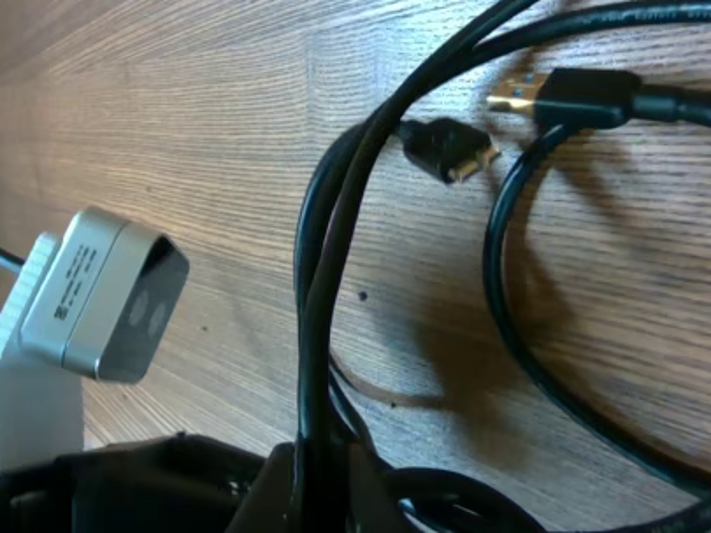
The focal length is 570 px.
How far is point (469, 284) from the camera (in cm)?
18.6
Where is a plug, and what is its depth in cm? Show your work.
Position in the image: (448, 148)
Opposite edges: (433, 176), (457, 121)
Span in pixels = √((457 − 433)² + (176 − 121)²) = 60 px
Actual span ≈ 1.8 cm
Depth = focal length × actual span / span in pixels = 570 × 1.8 / 60 = 17.1 cm
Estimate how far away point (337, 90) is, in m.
0.214
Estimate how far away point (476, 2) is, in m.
0.167
